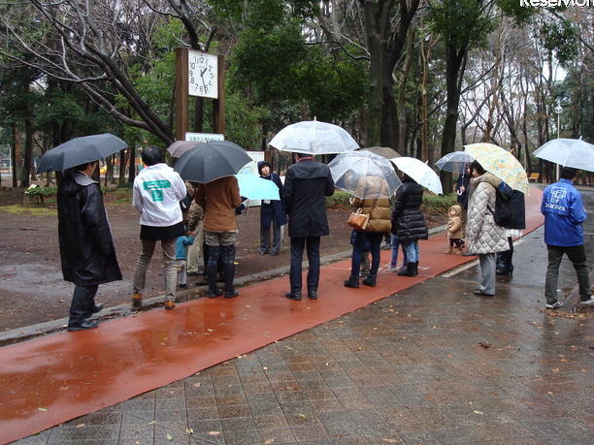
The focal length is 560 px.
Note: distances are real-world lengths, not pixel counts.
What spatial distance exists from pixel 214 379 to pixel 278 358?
2.37ft

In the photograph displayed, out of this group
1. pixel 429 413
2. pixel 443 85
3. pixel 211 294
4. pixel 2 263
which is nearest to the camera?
pixel 429 413

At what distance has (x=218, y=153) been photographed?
6.47 meters

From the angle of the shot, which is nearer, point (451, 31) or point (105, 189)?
point (451, 31)

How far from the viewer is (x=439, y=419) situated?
3.89 metres

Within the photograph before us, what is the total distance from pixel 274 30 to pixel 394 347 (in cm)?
1245

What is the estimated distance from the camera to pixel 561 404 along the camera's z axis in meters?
4.16

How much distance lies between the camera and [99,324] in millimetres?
5851

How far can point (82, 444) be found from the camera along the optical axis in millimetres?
3460

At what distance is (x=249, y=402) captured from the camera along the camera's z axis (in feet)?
13.5

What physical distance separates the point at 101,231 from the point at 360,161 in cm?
362

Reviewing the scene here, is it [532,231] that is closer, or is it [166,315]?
[166,315]

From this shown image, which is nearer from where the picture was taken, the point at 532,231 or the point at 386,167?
the point at 386,167

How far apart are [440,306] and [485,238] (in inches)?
45.3

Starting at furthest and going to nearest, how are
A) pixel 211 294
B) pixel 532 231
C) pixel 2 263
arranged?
pixel 532 231, pixel 2 263, pixel 211 294

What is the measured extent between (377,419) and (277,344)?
67.3 inches

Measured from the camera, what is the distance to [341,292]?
7.60 metres

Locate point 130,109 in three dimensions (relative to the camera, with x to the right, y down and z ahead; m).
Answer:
(-7.84, -5.35, 26.22)

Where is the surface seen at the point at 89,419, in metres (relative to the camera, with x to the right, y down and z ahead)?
(-1.41, 1.34, 3.79)

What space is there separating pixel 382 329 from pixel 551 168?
145 feet

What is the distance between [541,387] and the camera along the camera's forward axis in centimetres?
449

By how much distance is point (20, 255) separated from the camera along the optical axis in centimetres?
1002

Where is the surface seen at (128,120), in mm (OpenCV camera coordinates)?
(-3760, -2275, 12433)
